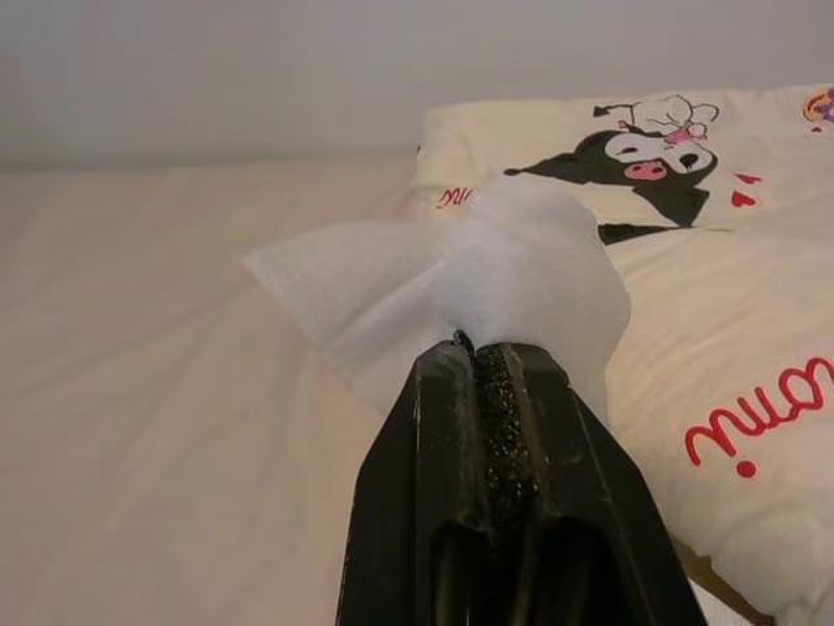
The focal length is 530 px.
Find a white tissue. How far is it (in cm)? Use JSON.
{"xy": [519, 273], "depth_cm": 10.4}
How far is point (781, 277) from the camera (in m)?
0.295
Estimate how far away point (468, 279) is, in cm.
10.5
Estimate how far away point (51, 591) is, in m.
0.332
